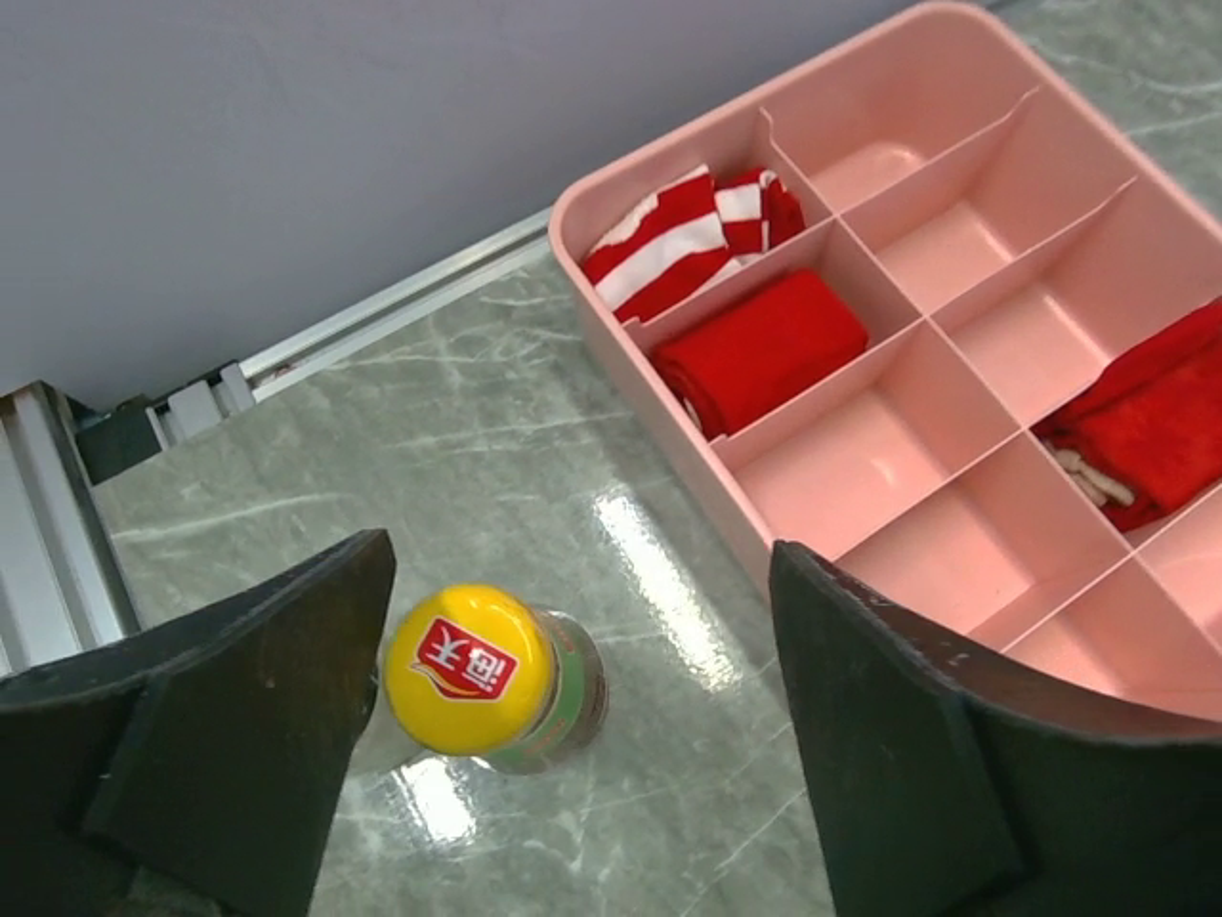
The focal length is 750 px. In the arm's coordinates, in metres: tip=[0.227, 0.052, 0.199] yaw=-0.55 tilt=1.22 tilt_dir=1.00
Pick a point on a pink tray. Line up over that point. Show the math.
Pink tray: at (1072, 239)
Where the gripper would land: (575, 648)
Error right in the image ≈ 0.221 m
Error up in the image ≈ 0.179 m
Image right, in the arm's axes = (cos(yaw), sin(yaw)) = (cos(-0.55), sin(-0.55)) = (0.853, -0.523)
Image up, in the arm's axes = (-sin(yaw), cos(yaw)) = (0.523, 0.853)
Move = error right · image right + error up · image up = 0.221 · (0.853, -0.523) + 0.179 · (0.523, 0.853) = (0.282, 0.037) m
Goal = tip + move = (0.227, 0.052) + (0.282, 0.037) = (0.509, 0.089) m
Distance to move = √(0.282² + 0.037²) = 0.284 m
Lined up before moving (within 0.02 m)? 0.284 ≥ 0.02, so no
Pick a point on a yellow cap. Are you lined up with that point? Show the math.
Yellow cap: at (468, 673)
Where the gripper would land: (575, 648)
Error right in the image ≈ -0.020 m
Error up in the image ≈ -0.024 m
Image right, in the arm's axes = (cos(yaw), sin(yaw)) = (cos(-0.55), sin(-0.55)) = (0.853, -0.523)
Image up, in the arm's axes = (-sin(yaw), cos(yaw)) = (0.523, 0.853)
Move = error right · image right + error up · image up = -0.020 · (0.853, -0.523) + (-0.024) · (0.523, 0.853) = (-0.030, -0.010) m
Goal = tip + move = (0.227, 0.052) + (-0.030, -0.010) = (0.197, 0.042) m
Distance to move = √((-0.030)² + (-0.010)²) = 0.032 m
Lined up (within 0.02 m)? 0.032 ≥ 0.02, so no
